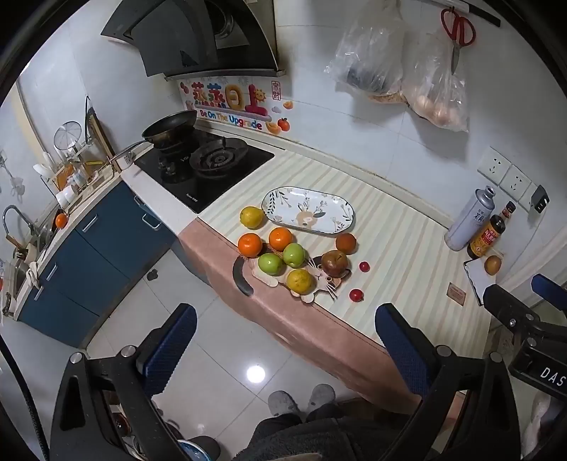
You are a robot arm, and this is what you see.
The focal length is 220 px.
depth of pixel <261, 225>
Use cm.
64.2
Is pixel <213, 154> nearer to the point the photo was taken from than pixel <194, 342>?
yes
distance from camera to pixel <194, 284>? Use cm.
138.3
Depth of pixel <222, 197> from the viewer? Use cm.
71.9
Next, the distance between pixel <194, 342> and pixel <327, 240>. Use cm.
107.0
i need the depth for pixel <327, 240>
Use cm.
60.3
